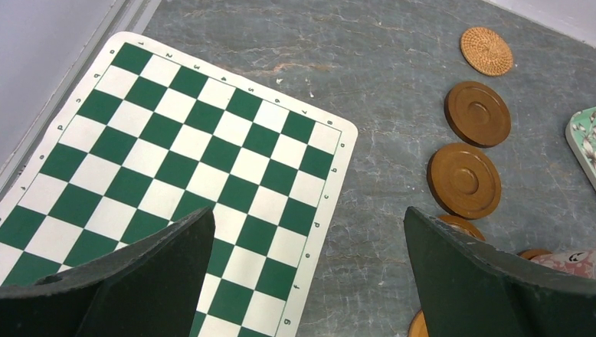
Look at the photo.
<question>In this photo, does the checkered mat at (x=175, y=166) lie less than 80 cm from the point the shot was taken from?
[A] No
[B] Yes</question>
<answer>B</answer>
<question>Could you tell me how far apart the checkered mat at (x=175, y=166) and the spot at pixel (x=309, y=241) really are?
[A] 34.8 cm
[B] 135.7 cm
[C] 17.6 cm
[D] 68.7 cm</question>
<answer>C</answer>
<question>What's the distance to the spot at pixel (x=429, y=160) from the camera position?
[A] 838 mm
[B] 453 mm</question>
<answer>B</answer>
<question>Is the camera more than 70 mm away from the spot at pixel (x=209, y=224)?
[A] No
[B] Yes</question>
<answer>B</answer>
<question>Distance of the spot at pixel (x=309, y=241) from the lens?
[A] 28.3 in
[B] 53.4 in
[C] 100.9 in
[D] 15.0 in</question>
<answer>D</answer>
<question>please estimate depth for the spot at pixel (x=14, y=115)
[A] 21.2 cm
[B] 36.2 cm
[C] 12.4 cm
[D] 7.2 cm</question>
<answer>B</answer>
